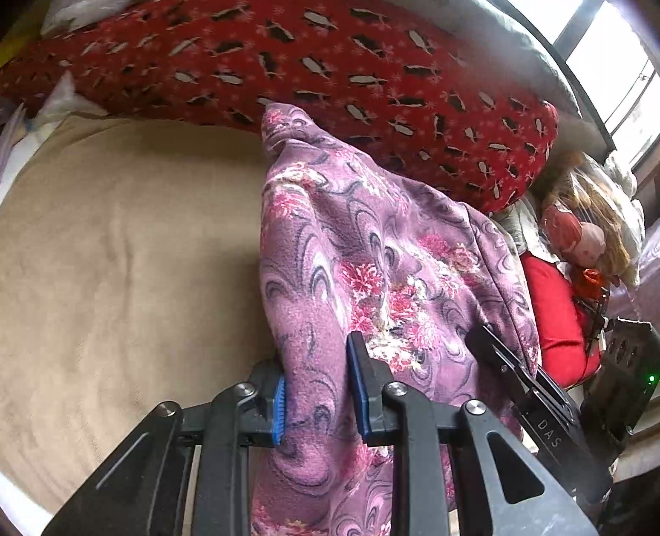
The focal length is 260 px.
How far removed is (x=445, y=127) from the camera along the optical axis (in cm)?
37.6

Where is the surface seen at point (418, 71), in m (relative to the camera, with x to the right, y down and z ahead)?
(0.134, -0.296, 0.294)

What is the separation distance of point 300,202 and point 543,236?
83.2 centimetres

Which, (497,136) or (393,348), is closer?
(393,348)

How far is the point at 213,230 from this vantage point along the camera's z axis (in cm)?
25.5

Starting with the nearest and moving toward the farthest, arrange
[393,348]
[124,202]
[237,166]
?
[393,348]
[124,202]
[237,166]

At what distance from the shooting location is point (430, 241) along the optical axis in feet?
0.619

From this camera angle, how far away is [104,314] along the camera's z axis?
17.7 cm

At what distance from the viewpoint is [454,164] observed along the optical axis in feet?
1.445

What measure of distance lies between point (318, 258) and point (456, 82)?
0.395m

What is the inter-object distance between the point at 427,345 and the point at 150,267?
9.99 inches

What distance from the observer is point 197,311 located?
21.2 centimetres

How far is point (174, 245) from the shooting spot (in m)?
0.235

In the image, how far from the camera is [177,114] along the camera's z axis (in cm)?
33.8

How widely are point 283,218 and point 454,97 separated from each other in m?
0.393

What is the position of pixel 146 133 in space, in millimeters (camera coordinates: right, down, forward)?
(-282, -210, 290)

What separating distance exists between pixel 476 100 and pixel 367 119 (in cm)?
19.8

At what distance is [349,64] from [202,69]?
0.223 m

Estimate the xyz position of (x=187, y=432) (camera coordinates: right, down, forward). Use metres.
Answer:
(-0.043, 0.051, 0.060)

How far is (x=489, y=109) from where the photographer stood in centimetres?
32.7

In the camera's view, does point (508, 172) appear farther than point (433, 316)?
Yes

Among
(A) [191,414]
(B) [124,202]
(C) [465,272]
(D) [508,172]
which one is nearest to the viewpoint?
(A) [191,414]

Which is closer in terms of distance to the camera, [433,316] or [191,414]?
[191,414]
